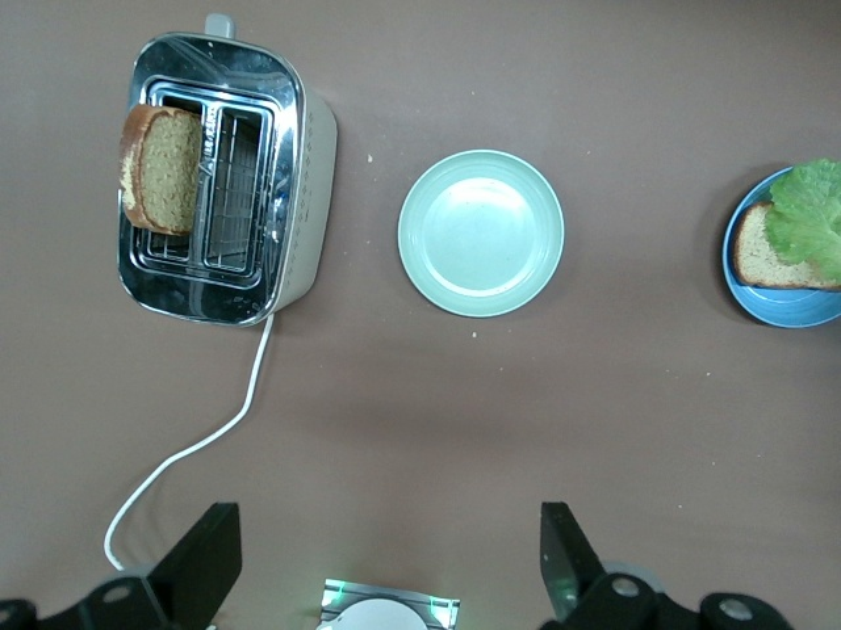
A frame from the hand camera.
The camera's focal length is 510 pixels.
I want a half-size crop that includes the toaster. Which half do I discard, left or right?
right
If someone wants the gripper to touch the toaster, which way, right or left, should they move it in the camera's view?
left
